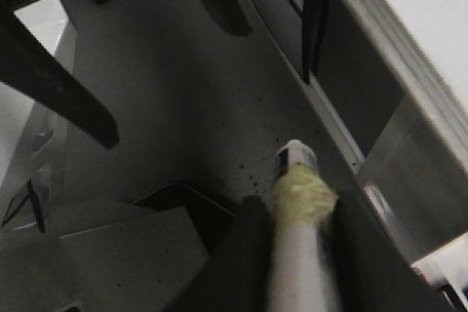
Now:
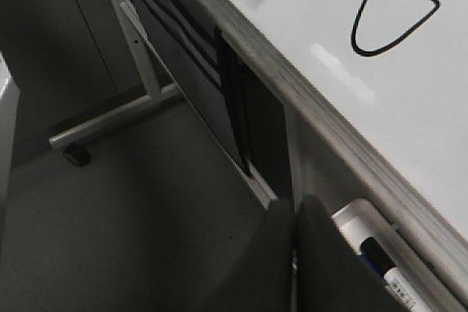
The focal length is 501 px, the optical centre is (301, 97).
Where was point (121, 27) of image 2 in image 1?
out of view
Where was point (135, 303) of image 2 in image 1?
[166, 155]
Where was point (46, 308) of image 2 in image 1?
[78, 151]
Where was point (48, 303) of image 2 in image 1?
[80, 147]
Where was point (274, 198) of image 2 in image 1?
[335, 117]
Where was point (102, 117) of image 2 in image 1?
out of view
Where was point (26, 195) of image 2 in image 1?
hidden
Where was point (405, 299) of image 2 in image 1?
out of view
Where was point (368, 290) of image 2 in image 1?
on the gripper
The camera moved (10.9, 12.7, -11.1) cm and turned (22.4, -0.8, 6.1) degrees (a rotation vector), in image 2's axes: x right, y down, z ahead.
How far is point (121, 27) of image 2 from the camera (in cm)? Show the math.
Match in image 1: out of view, so can't triangulate
Depth by eye ≈ 115.2 cm
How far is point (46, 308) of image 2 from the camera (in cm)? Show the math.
Match in image 1: (78, 151)
Lens distortion: small
With the camera's turn undone = (78, 151) rotated by (-22.4, 0.8, -6.1) degrees = (75, 396)
Shift in y = 396 - 308 = 88 px
Pixels from centre = 396 - 97 = 299 px
Depth = (focal length × move down - pixels from centre × move ahead) / shift = (501 × 12.7 - 299 × (-11.1)) / 88 = (6362.7 - (-3318.9)) / 88 = 9681.6 / 88 = 110.0 cm
